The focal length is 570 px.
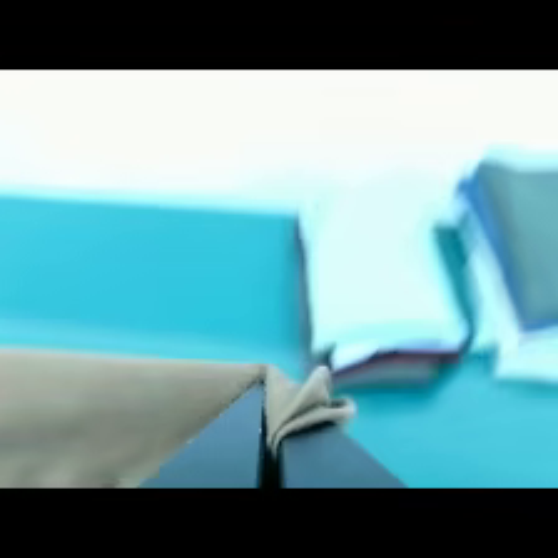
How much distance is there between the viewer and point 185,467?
0.114 meters

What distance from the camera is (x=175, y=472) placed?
0.111 m

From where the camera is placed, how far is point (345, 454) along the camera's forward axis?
0.387 feet
